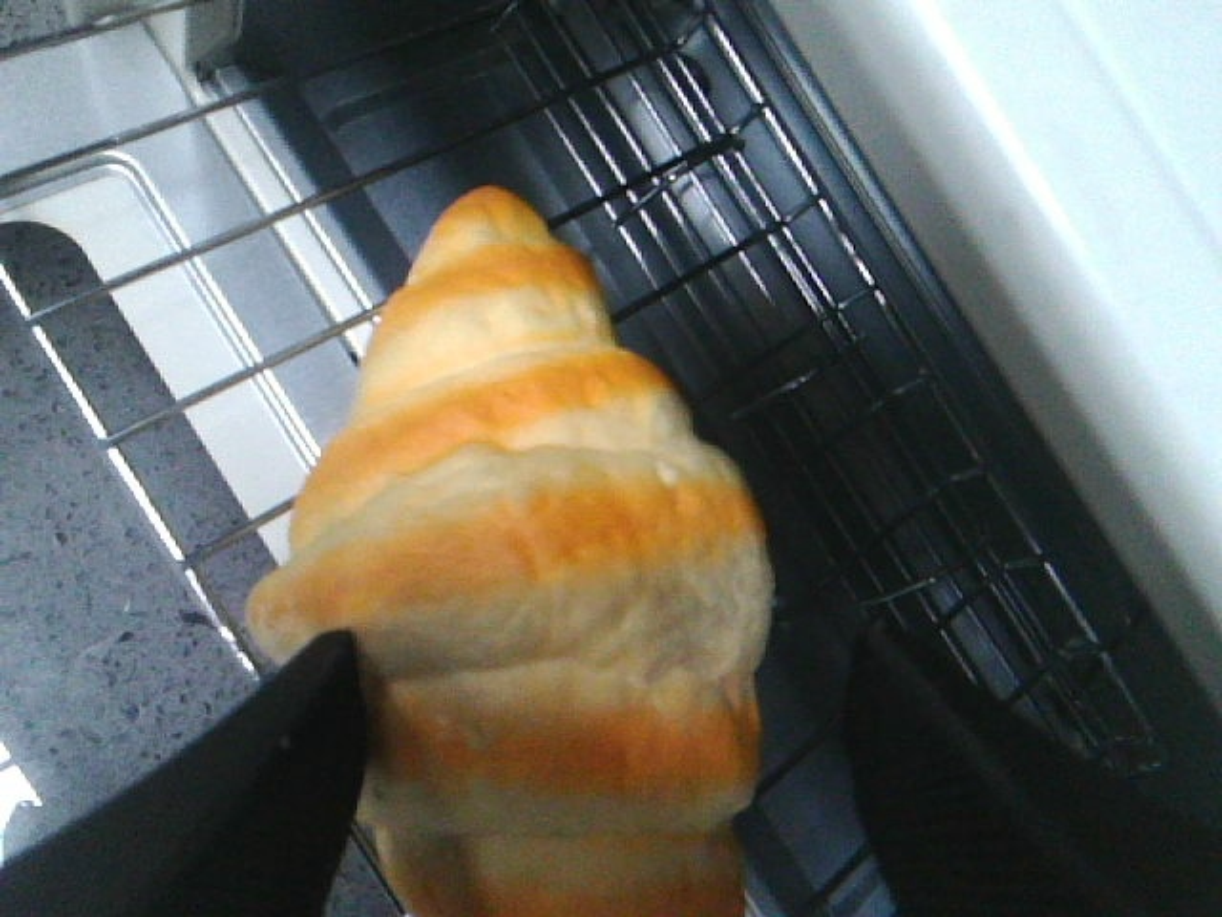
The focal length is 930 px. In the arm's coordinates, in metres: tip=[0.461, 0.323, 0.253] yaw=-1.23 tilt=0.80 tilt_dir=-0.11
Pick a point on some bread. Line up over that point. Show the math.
Bread: at (541, 562)
Where the gripper would land: (605, 696)
Error right in the picture ≈ -0.010 m
Error up in the picture ≈ 0.016 m
Picture right, in the arm's axes = (cos(yaw), sin(yaw)) = (cos(-1.23), sin(-1.23)) = (0.334, -0.942)
Picture up, in the arm's axes = (-sin(yaw), cos(yaw)) = (0.942, 0.334)
Move = error right * picture right + error up * picture up = -0.010 * (0.334, -0.942) + 0.016 * (0.942, 0.334) = (0.012, 0.015) m
Goal = tip + move = (0.461, 0.323) + (0.012, 0.015) = (0.473, 0.338) m
Distance to move = sqrt(0.012^2 + 0.015^2) = 0.019 m
Lined up before the move (within 0.02 m)? 0.019 < 0.02, so yes
